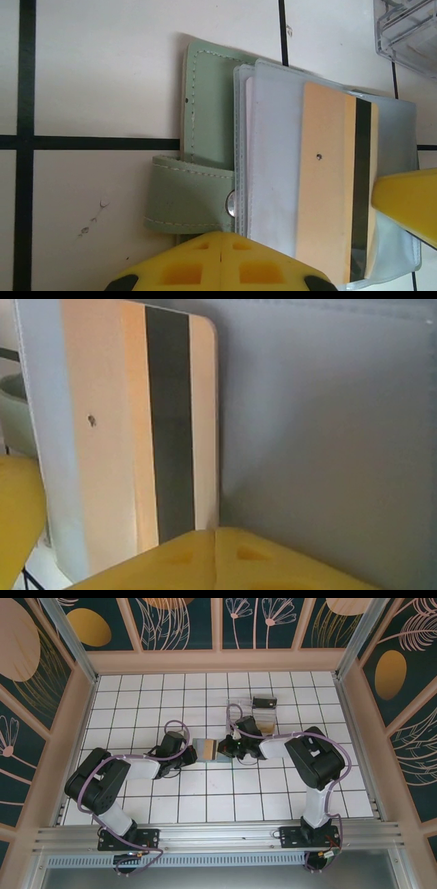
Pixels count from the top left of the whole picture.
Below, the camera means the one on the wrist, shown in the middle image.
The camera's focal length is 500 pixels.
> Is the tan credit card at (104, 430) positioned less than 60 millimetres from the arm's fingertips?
yes
